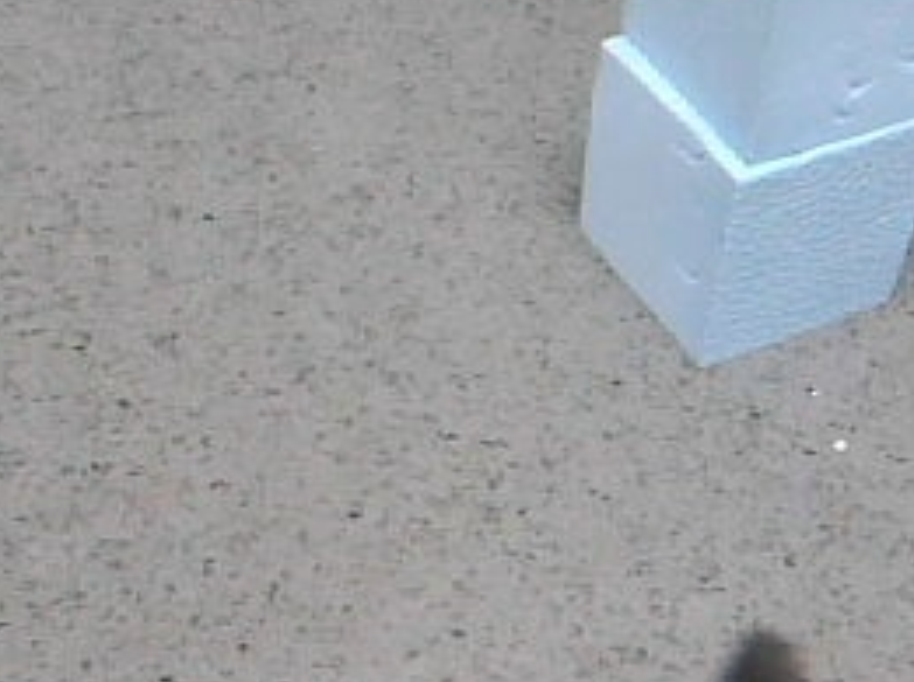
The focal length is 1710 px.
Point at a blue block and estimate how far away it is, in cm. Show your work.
Location: (747, 250)
Edge pixels: (586, 184), (902, 260)
Size in pixels = sqrt((902 - 586)**2 + (260 - 184)**2) = 325 px
Real size ~ 8.2 cm
Depth = focal length * real size / size in pixels = 1710 * 8.2 / 325 = 43.1 cm
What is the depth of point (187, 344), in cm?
41.9
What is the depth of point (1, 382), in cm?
40.6
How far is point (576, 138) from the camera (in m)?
0.486
